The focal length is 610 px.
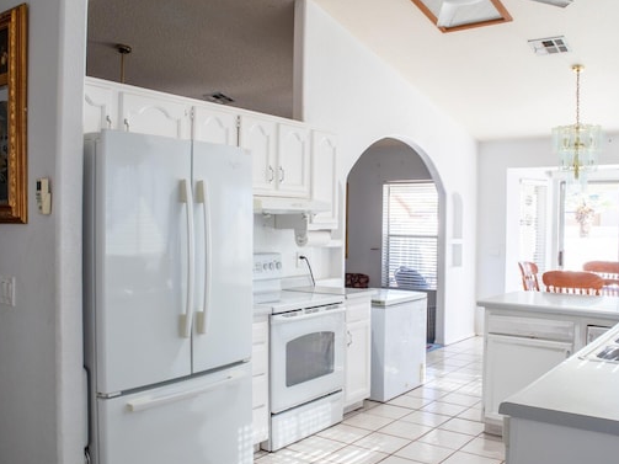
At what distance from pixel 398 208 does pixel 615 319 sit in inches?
203

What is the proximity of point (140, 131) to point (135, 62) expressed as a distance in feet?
7.96

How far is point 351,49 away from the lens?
4.95 metres

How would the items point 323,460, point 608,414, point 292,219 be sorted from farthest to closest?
point 292,219, point 323,460, point 608,414

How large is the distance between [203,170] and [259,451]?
70.2 inches

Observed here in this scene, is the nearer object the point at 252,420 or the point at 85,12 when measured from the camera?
the point at 85,12

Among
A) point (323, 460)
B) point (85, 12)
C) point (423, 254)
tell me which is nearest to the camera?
point (85, 12)

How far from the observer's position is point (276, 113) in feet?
24.6

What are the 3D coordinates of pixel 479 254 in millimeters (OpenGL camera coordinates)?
(2109, -275, -7442)

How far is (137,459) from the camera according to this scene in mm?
2551

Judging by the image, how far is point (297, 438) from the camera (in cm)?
375

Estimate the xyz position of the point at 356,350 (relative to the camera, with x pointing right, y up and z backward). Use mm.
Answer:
(340, -858, -4373)

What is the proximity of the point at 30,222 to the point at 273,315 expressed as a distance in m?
1.49

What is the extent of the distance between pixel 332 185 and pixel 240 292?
5.64 feet

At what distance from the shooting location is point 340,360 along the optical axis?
13.5 feet

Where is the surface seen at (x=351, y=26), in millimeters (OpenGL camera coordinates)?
(332, 1622, -4792)

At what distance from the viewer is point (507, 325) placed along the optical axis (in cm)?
361

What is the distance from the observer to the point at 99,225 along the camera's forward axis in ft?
8.08

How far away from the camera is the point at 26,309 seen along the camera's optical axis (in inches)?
99.3

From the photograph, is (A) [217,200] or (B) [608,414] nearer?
(B) [608,414]

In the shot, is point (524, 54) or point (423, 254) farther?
point (423, 254)

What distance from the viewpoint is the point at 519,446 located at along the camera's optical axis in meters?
1.67

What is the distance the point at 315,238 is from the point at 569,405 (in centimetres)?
295
